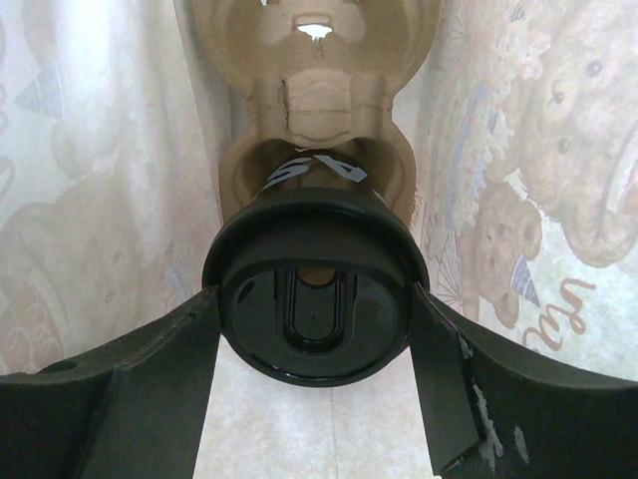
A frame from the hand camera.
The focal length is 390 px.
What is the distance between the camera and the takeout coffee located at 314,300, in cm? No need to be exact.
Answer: around 15 cm
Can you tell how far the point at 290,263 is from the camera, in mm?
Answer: around 126 mm
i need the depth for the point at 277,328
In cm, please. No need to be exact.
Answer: around 15 cm
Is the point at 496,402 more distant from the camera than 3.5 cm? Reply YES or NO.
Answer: YES
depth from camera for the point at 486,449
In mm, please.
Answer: around 79 mm
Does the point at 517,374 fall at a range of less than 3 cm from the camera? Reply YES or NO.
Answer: NO
